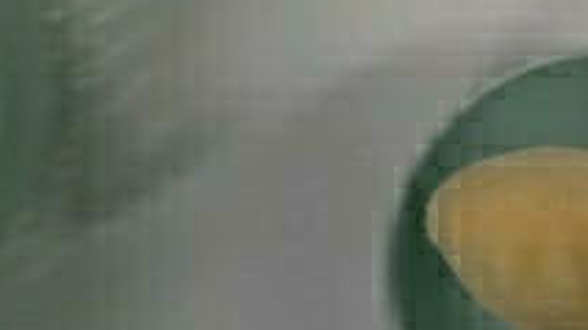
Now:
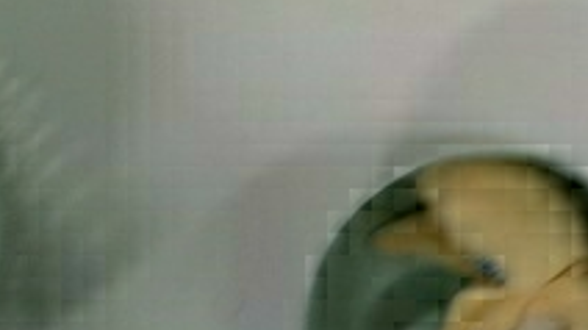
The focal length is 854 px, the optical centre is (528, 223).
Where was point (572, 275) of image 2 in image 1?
moved
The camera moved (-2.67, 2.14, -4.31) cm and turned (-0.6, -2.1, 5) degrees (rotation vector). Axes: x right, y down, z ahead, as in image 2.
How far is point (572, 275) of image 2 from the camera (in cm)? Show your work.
In image 1: it moved, so can't triangulate
Depth by eye ≈ 33.4 cm
